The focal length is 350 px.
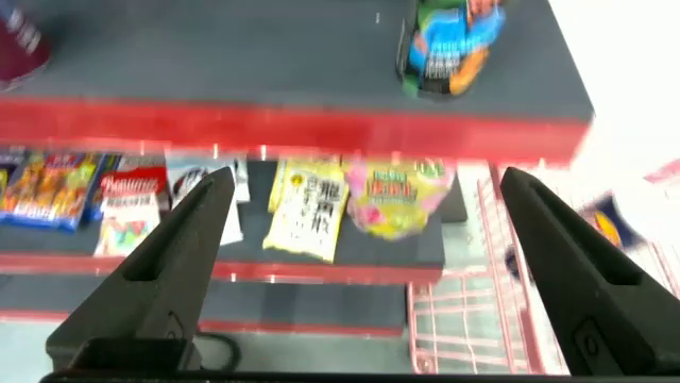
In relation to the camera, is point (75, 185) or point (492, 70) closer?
point (492, 70)

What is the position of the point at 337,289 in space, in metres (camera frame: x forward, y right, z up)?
(1.016, 0.003, -0.279)

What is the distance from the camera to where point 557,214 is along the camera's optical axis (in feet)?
0.320

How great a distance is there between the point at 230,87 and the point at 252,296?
2.769 feet

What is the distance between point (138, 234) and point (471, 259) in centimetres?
100.9

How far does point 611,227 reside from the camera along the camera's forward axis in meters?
0.381

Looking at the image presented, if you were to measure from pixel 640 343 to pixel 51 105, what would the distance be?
351 mm

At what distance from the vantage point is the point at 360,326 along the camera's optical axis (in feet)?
3.212

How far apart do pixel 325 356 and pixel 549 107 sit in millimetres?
941

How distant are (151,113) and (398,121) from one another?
186mm

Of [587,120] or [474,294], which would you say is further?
[474,294]

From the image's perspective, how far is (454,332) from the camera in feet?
3.410

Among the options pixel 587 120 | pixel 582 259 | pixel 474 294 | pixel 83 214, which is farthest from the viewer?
pixel 474 294

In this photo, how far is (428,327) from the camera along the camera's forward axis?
3.397 feet

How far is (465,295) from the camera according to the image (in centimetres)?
108.2

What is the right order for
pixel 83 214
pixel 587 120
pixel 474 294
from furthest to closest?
pixel 474 294 → pixel 83 214 → pixel 587 120

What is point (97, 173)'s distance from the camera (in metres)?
0.691

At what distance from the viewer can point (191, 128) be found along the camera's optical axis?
26.9cm

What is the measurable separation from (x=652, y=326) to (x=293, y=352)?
106.3cm

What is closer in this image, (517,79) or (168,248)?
(168,248)

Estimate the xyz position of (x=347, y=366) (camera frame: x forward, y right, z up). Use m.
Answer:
(1.008, 0.033, -0.496)

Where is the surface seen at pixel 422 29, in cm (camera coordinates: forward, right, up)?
(21.6, 5.3, 10.1)

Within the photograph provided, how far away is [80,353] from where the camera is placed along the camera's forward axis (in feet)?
0.199
